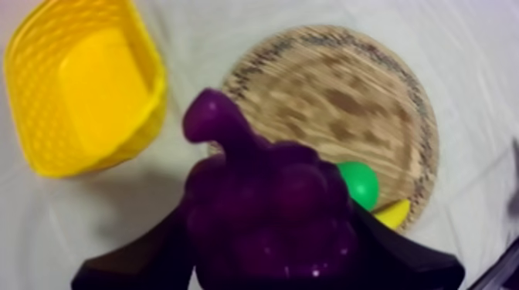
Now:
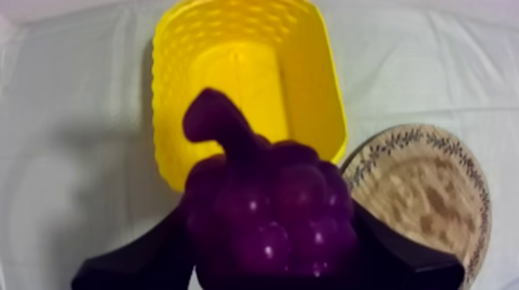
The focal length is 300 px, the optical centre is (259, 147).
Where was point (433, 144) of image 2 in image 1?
[313, 44]
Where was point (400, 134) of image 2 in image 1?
[265, 48]
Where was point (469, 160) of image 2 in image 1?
[368, 44]
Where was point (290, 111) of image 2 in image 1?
[145, 74]
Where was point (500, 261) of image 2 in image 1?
[464, 144]
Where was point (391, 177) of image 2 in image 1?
[273, 94]
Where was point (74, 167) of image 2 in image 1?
[6, 200]
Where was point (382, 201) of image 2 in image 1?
[273, 123]
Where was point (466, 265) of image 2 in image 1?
[418, 162]
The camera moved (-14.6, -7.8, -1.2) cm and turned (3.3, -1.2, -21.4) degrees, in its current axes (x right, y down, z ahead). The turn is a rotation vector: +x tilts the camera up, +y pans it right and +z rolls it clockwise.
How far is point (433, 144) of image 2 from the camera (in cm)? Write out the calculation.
Same point in image 1: (313, 44)
Lens distortion: too large to triangulate
Depth by eye ≈ 41.1 cm
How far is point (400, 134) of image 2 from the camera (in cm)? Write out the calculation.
Same point in image 1: (265, 48)
Lens distortion: too large to triangulate
Depth by eye ≈ 40.8 cm
